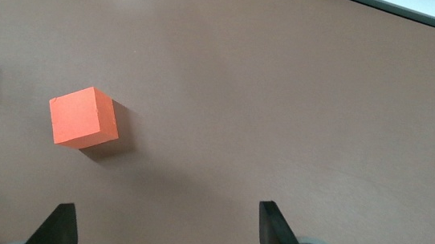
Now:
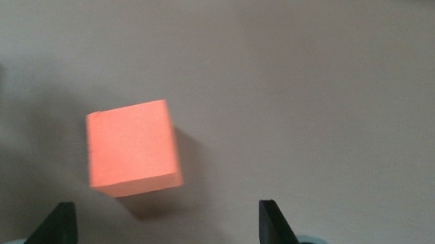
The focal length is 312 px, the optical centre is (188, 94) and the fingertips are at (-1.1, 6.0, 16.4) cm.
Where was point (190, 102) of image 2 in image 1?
[123, 82]
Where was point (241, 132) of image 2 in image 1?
[157, 100]
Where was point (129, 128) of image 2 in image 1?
[74, 106]
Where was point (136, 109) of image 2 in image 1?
[78, 94]
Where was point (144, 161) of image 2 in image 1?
[84, 126]
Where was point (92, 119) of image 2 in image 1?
[52, 103]
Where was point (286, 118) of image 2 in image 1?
[188, 89]
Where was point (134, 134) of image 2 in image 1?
[77, 110]
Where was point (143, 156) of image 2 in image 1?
[83, 123]
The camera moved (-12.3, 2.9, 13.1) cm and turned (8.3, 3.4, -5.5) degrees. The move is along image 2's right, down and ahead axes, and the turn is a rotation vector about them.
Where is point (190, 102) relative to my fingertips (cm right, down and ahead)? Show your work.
In image 1: (123, 82)
Lens distortion: small
With the camera's turn undone = (123, 82) rotated by (-8.3, -3.4, 5.5) degrees = (102, 120)
Shift in x = 102 - 190 = -88 px
Pixels from centre = 102 - 188 = -86 px
Depth = (focal length × move right - pixels from centre × move ahead) / shift = (312 × (-12.3) - (-86) × 13.1) / (-88) = (-3837.6 - (-1126.6)) / (-88) = -2711 / (-88) = 30.8 cm
Right of the camera = (x - centre x) × depth / focal length = (190 - 188) × 30.8 / 312 = 0.2 cm
Down from the camera = (y - centre y) × depth / focal length = (102 - 94) × 30.8 / 312 = 0.8 cm
Offset = (right, down, depth) - fingertips = (0.2, 0.8, 30.8) - (-1.1, 6.0, 16.4) = (1.3, -5.2, 14.4) cm
Between the fingers? no
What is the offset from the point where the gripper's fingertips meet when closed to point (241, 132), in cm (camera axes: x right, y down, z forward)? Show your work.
In image 1: (157, 100)
Lens distortion: small
With the camera's turn undone = (157, 100) rotated by (-8.3, -3.4, 5.5) degrees = (135, 142)
Shift in x = 135 - 241 = -106 px
Pixels from centre = 135 - 188 = -53 px
Depth = (focal length × move right - pixels from centre × move ahead) / shift = (312 × (-12.3) - (-53) × 13.1) / (-106) = (-3837.6 - (-694.3)) / (-106) = -3143.3 / (-106) = 29.7 cm
Right of the camera = (x - centre x) × depth / focal length = (241 - 188) × 29.7 / 312 = 5.0 cm
Down from the camera = (y - centre y) × depth / focal length = (132 - 94) × 29.7 / 312 = 3.6 cm
Offset = (right, down, depth) - fingertips = (5.0, 3.6, 29.7) - (-1.1, 6.0, 16.4) = (6.1, -2.4, 13.3) cm
Between the fingers? no
